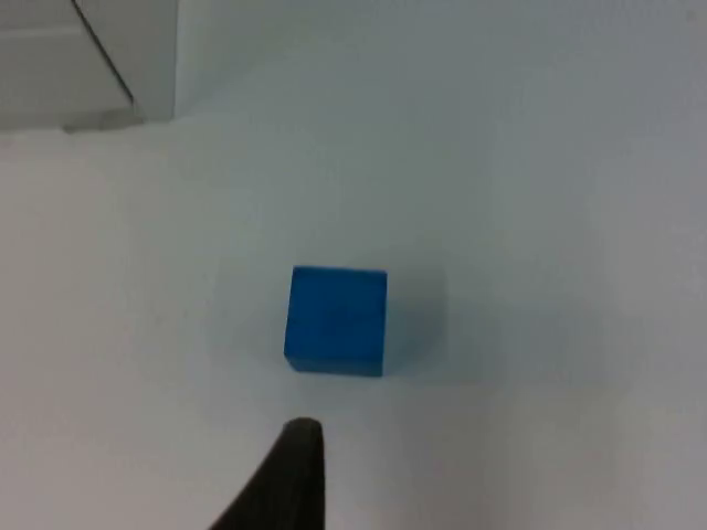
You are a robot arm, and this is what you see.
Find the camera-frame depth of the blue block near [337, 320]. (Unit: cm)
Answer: 34.1 centimeters.
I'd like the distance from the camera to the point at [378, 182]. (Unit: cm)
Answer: 42.6 centimeters.
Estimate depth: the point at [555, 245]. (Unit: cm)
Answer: 40.5 centimeters.
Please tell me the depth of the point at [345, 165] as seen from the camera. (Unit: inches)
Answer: 17.0 inches.
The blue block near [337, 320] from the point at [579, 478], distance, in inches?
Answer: 6.0 inches.
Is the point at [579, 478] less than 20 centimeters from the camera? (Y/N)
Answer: N.
